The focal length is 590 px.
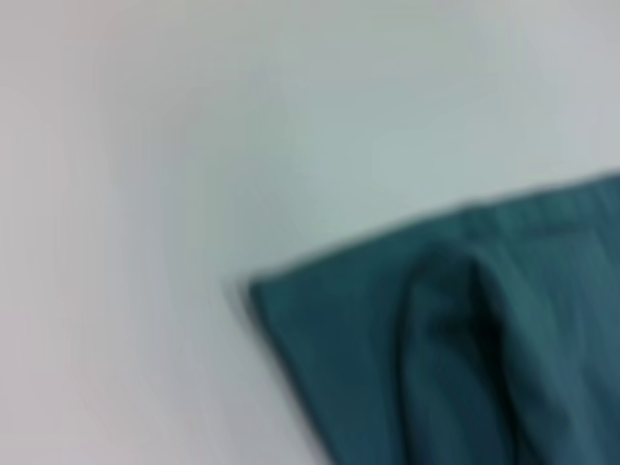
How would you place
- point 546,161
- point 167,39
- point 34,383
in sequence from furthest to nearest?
1. point 546,161
2. point 167,39
3. point 34,383

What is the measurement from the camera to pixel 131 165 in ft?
0.853

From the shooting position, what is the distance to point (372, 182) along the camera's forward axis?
0.328 metres

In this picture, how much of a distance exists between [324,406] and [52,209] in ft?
0.443

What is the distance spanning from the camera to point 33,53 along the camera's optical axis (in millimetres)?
264

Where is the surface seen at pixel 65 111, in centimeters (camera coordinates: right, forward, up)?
(-10.3, 25.7, 5.4)

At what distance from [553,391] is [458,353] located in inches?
1.70

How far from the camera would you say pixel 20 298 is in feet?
0.697

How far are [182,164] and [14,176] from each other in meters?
0.071

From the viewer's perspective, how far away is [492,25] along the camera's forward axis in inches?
19.40

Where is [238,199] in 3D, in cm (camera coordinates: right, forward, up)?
(-3.1, 27.9, 1.8)

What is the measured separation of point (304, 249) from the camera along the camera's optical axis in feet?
0.928

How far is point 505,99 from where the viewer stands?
1.456 feet

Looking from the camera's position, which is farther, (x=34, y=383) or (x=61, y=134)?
(x=61, y=134)

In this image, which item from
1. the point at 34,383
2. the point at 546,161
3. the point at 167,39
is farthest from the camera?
the point at 546,161

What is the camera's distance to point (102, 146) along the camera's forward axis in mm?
258

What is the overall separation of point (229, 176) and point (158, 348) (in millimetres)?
93

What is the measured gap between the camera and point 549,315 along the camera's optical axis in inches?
12.68

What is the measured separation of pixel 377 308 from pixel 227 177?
0.095m

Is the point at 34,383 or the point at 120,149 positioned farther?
the point at 120,149

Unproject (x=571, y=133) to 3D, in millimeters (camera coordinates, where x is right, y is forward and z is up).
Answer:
(209, 466, 81)

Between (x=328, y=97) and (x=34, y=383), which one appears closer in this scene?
(x=34, y=383)

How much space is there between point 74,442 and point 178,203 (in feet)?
0.351
